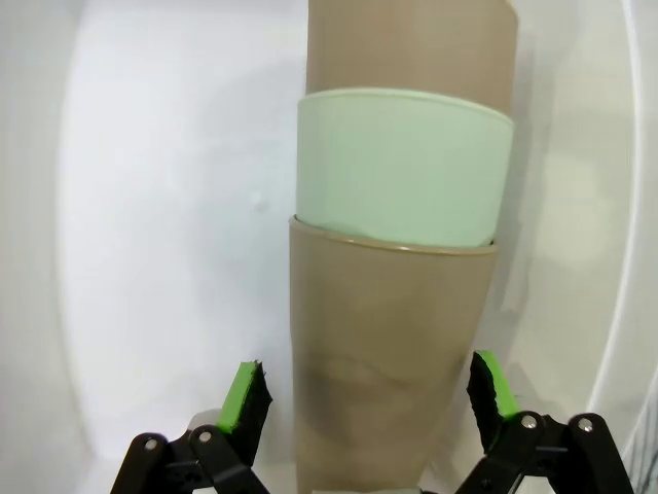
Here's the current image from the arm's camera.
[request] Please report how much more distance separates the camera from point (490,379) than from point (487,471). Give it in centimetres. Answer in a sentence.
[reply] Point (490,379) sits 3.8 cm further back.
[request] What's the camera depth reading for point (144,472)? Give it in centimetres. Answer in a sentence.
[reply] Point (144,472) sits about 7.5 cm away.
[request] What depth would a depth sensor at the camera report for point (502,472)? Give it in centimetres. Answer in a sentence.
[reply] It's roughly 7.1 cm from the lens.
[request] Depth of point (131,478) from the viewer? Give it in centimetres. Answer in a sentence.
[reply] It's about 7.3 cm away.
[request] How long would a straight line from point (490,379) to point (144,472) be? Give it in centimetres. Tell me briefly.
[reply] Around 10.7 cm.
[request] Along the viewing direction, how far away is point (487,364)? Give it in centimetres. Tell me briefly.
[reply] About 11.9 cm from the camera.
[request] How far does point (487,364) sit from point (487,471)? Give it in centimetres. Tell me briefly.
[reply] Around 5.2 cm, point to point.
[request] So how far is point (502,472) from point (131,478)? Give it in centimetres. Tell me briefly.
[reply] About 9.1 cm apart.
